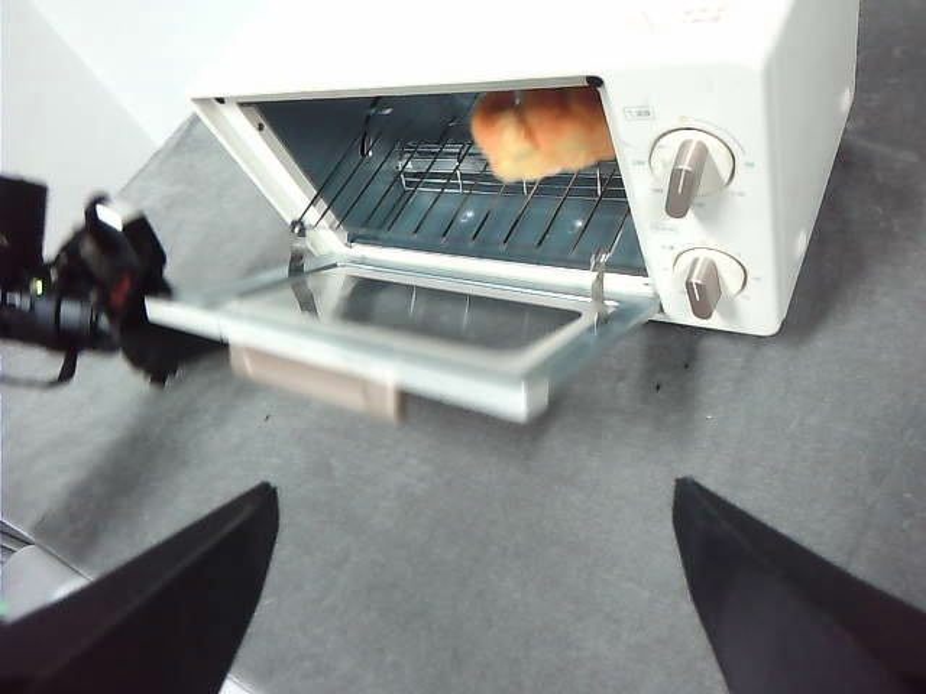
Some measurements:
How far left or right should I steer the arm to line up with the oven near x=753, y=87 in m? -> 0.104 metres right
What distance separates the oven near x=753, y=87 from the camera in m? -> 0.247 metres
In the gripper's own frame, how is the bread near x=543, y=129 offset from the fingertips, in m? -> 0.036 metres right, 0.054 metres up, 0.258 metres forward
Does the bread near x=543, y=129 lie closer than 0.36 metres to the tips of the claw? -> Yes
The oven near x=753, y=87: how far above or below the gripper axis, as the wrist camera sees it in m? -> 0.073 metres up
